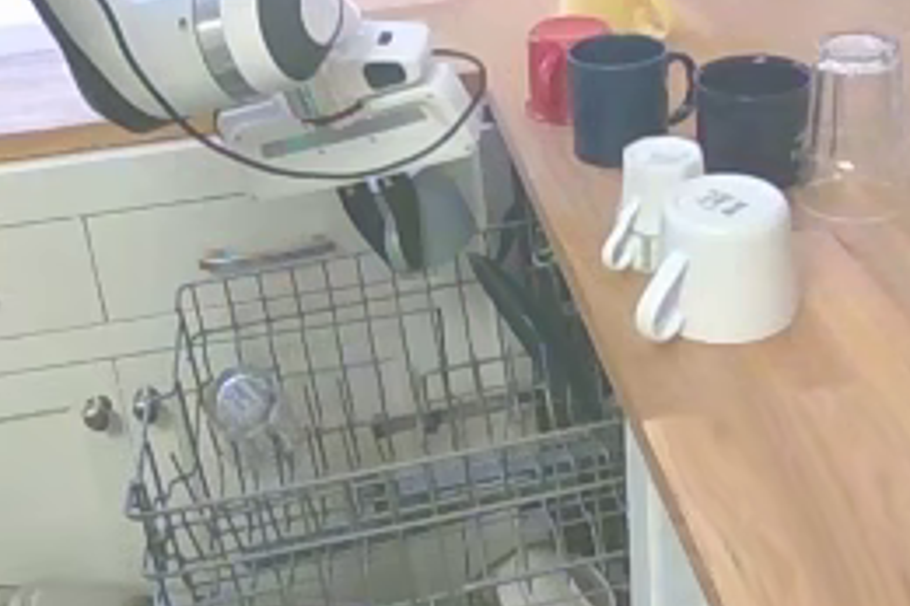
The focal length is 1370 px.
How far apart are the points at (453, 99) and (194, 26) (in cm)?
22.2
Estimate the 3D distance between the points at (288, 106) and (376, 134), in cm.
7.3
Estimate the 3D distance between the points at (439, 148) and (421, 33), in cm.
9.2
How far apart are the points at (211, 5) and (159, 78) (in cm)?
6.2
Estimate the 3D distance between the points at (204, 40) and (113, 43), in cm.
5.9
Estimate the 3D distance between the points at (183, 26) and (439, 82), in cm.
21.2
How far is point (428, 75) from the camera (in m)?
1.058
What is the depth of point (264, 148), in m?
1.103
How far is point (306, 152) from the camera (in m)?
1.097
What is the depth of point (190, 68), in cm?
92.5
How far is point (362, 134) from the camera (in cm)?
108.4
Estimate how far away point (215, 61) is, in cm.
92.3
